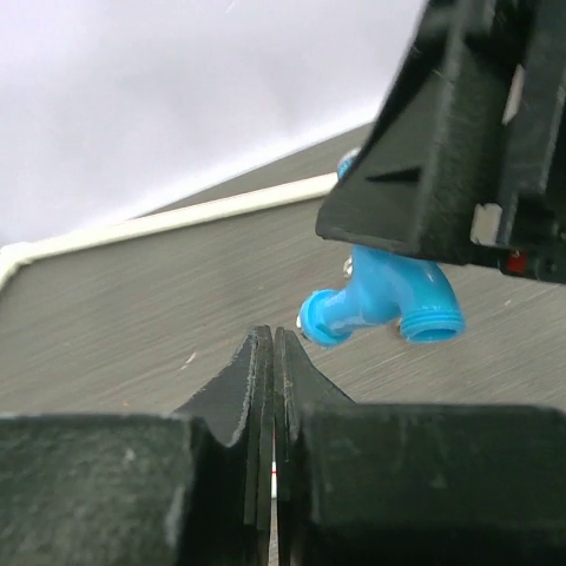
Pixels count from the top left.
Q: Check whether the blue faucet at (392,288) sits less than 9.1 cm away from the jaw tips. Format: JSON
A: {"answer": true}
